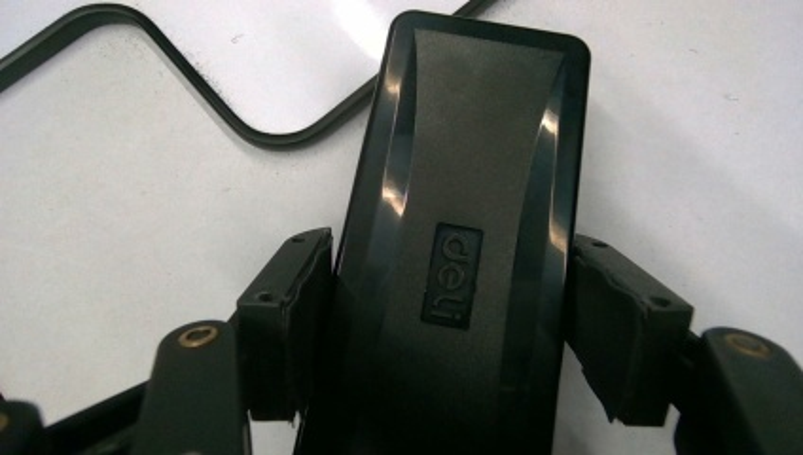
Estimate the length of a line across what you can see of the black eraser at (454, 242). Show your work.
Actual size ≈ 4.2 cm
Opposite edges: (345, 229), (569, 256)
Apparent size = sqrt((569 - 345)^2 + (256 - 229)^2) = 226 px
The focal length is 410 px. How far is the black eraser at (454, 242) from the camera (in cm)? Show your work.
Depth = focal length * actual size / apparent size = 410 * 4.2 / 226 = 7.6 cm
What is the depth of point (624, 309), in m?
0.065
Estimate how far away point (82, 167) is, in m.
0.121
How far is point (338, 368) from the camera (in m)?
0.075
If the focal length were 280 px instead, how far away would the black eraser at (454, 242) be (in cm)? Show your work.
Depth = focal length * actual size / apparent size = 280 * 4.2 / 226 = 5.2 cm
